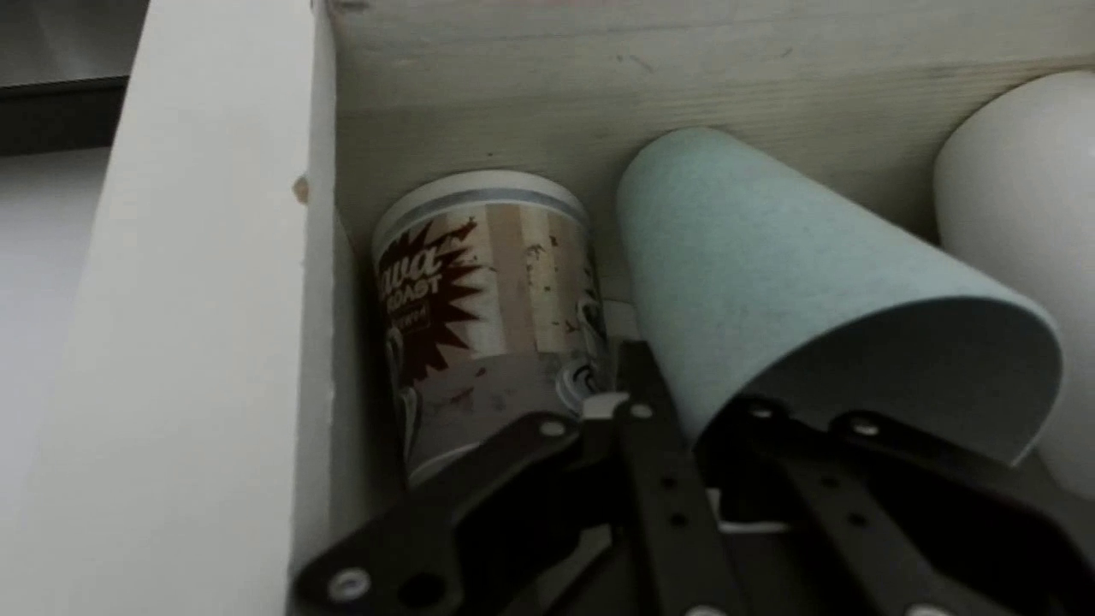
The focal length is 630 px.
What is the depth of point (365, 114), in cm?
19.9
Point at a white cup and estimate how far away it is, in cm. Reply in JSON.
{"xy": [1018, 188], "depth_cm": 21.8}
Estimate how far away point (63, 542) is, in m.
0.09
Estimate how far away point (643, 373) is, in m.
0.15
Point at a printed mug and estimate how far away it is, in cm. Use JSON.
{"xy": [480, 273], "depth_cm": 20.9}
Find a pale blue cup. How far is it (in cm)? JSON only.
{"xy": [770, 256], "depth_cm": 13.8}
